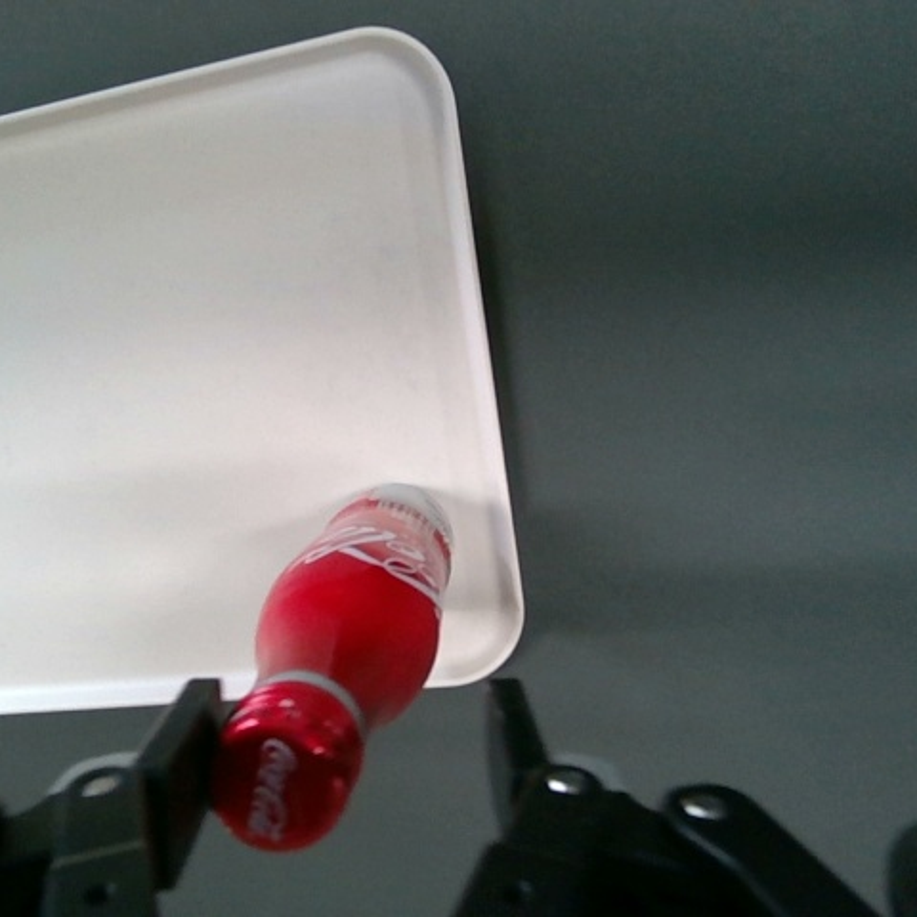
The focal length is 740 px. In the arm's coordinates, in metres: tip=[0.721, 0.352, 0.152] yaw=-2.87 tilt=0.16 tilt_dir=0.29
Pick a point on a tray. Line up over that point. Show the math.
Tray: at (115, 383)
Going straight down, the gripper lands at: (345, 712)
Error right in the image ≈ -0.139 m
Error up in the image ≈ 0.067 m
Image right, in the arm's axes = (cos(yaw), sin(yaw)) = (cos(-2.87), sin(-2.87)) = (-0.963, -0.268)
Image up, in the arm's axes = (-sin(yaw), cos(yaw)) = (0.268, -0.963)
Move = error right * image right + error up * image up = -0.139 * (-0.963, -0.268) + 0.067 * (0.268, -0.963) = (0.152, -0.027) m
New position = tip + move = (0.721, 0.352) + (0.152, -0.027) = (0.873, 0.325) m
Length of the move = sqrt(0.152^2 + (-0.027)^2) = 0.154 m
Already lined up (within 0.02 m)? 0.154 >= 0.02, so no
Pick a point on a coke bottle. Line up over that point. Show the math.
Coke bottle: at (354, 619)
Going straight down, the gripper lands at: (345, 712)
Error right in the image ≈ -0.002 m
Error up in the image ≈ 0.013 m
Image right, in the arm's axes = (cos(yaw), sin(yaw)) = (cos(-2.87), sin(-2.87)) = (-0.963, -0.268)
Image up, in the arm's axes = (-sin(yaw), cos(yaw)) = (0.268, -0.963)
Move = error right * image right + error up * image up = -0.002 * (-0.963, -0.268) + 0.013 * (0.268, -0.963) = (0.005, -0.012) m
New position = tip + move = (0.721, 0.352) + (0.005, -0.012) = (0.726, 0.340) m
Length of the move = sqrt(0.005^2 + (-0.012)^2) = 0.013 m
Already lined up (within 0.02 m)? 0.013 < 0.02, so yes
